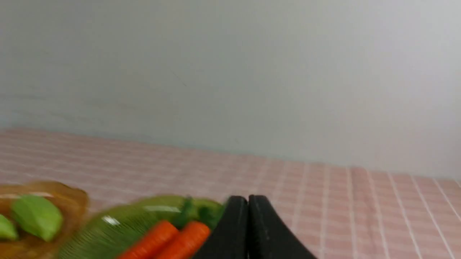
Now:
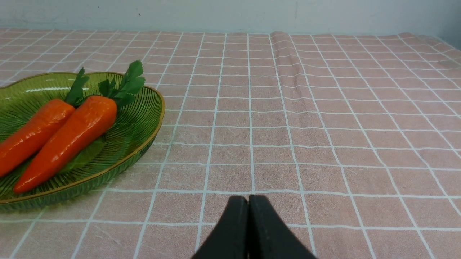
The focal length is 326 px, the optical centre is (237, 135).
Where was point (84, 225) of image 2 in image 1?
out of view
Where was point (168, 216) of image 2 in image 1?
out of view
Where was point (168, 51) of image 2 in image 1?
[254, 176]
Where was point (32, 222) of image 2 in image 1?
out of view
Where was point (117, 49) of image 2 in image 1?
[212, 170]
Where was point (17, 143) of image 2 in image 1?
[133, 258]
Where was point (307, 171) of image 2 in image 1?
out of view
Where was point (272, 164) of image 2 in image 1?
out of view
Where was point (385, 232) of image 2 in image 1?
out of view
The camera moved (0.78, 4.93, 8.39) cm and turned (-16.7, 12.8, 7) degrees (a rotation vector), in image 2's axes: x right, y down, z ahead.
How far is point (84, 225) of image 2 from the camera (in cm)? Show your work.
Match in image 1: out of view, so can't triangulate
Depth by eye ≈ 29.2 cm
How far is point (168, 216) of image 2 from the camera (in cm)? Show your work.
Match in image 1: out of view, so can't triangulate
Depth by eye ≈ 30.1 cm
